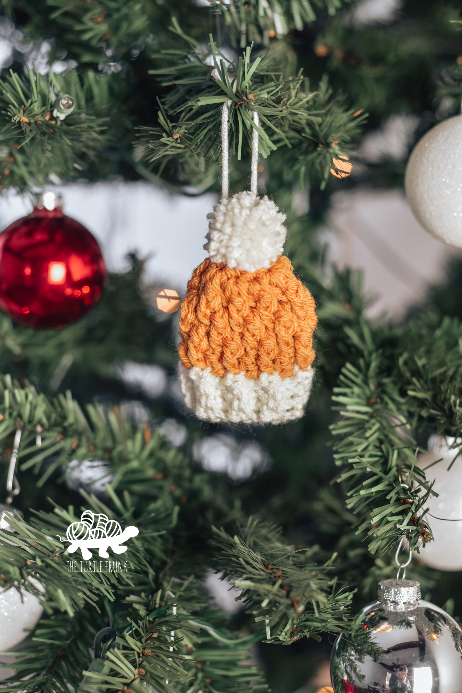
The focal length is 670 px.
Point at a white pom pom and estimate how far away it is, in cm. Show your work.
Position in the image: (245, 232)
Edges: (204, 245), (283, 221)
Size in the image = √((283 − 204)² + (245 − 221)²) = 83 px
Physical size ≈ 3.8 cm
Depth = focal length × physical size / size in the image = 670 × 3.8 / 83 = 30.7 cm
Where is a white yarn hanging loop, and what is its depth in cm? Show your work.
Position in the image: (225, 151)
Edges: (225, 101), (225, 199)
Size in the image = 199 − 101 = 98 px
Physical size ≈ 4.5 cm
Depth = focal length × physical size / size in the image = 670 × 4.5 / 98 = 30.8 cm
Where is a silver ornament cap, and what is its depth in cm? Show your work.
Position in the image: (399, 594)
Edges: (378, 593), (420, 595)
Size in the image = √((420 − 378)² + (595 − 593)²) = 42 px
Physical size ≈ 2.0 cm
Depth = focal length × physical size / size in the image = 670 × 2.0 / 42 = 31.9 cm
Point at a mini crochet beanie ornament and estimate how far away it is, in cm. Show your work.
Position in the image: (247, 315)
Edges: (225, 104), (247, 420)
Size in the image = √((247 − 225)² + (420 − 104)²) = 317 px
Physical size ≈ 14.9 cm
Depth = focal length × physical size / size in the image = 670 × 14.9 / 317 = 31.5 cm
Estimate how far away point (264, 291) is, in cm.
31.1
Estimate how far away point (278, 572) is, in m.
0.310
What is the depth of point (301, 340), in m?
0.317
